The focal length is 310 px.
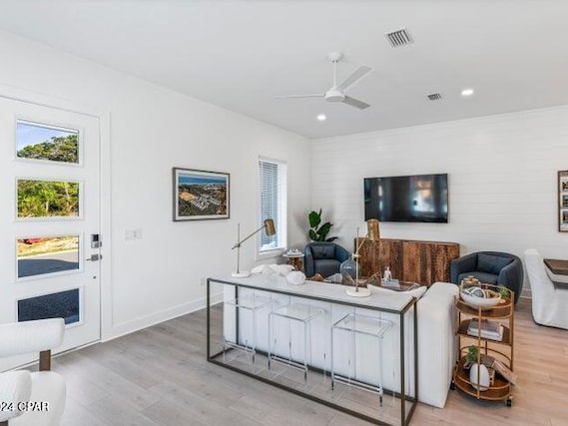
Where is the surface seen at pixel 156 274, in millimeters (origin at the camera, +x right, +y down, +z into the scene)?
(-1592, 774, 3979)

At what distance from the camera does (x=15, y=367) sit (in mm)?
2874

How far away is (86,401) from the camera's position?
241cm

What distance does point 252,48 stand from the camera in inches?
119

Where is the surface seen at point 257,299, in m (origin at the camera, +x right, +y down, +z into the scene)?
(-0.26, 0.84, 3.04)

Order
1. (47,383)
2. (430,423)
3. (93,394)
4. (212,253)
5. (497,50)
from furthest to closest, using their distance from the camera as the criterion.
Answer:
(212,253) → (497,50) → (93,394) → (430,423) → (47,383)

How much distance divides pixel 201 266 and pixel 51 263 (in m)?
1.80

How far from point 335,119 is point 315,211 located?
223 centimetres

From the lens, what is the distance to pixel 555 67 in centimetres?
328

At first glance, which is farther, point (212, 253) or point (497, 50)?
point (212, 253)

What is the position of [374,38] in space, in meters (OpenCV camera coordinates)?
(0.82, -1.57, 2.79)

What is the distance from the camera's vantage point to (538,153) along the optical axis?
467 cm

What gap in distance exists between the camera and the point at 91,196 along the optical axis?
3.39 meters

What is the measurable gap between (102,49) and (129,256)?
7.17 feet

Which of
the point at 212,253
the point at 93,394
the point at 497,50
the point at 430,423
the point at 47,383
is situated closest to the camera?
the point at 47,383

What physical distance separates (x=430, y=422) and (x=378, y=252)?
12.2 ft

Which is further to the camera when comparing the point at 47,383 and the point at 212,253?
the point at 212,253

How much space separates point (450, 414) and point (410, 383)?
30 cm

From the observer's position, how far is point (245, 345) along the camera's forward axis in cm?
316

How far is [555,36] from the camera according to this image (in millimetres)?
2682

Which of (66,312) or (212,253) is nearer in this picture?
(66,312)

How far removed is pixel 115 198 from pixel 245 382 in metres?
2.42

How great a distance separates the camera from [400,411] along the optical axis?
211 centimetres
